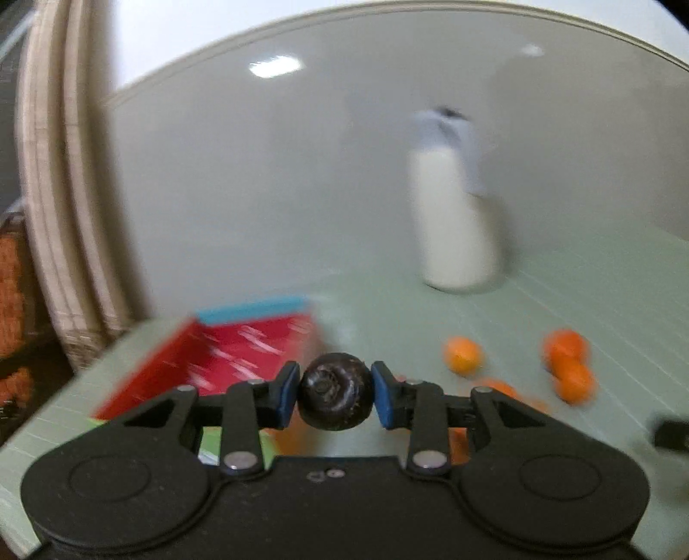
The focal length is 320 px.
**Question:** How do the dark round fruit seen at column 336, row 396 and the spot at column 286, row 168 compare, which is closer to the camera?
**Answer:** the dark round fruit seen at column 336, row 396

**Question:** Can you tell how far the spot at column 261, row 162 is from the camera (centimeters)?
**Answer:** Somewhere near 55.0 cm.

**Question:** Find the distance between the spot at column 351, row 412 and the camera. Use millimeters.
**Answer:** 124 mm from the camera.

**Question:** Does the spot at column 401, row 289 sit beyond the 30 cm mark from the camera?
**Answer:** Yes.

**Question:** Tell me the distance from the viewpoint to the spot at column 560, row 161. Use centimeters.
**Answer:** 49.4 cm from the camera.

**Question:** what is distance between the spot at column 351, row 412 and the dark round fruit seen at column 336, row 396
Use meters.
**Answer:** The distance is about 0.009 m.

